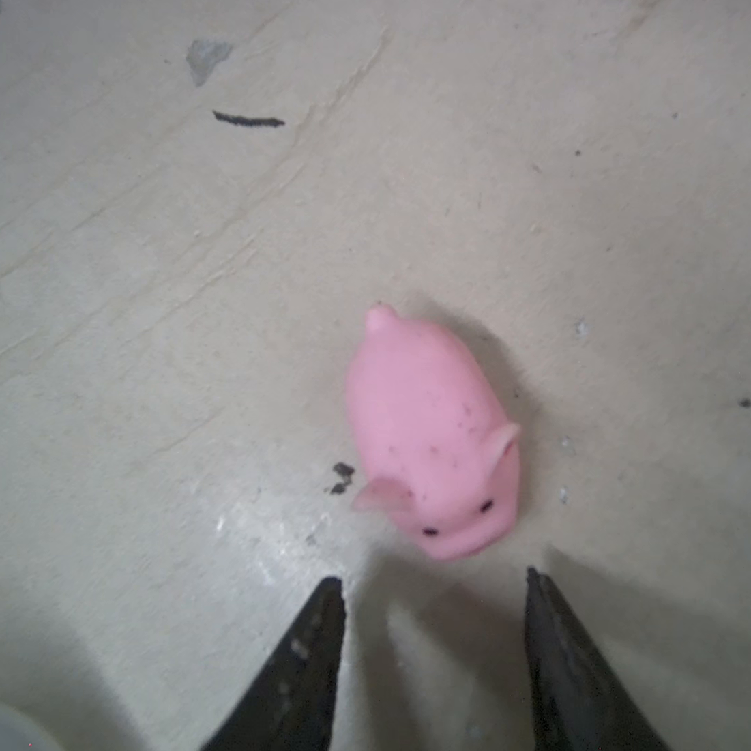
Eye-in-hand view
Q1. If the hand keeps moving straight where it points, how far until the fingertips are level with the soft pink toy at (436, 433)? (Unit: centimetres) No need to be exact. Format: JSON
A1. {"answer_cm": 1}

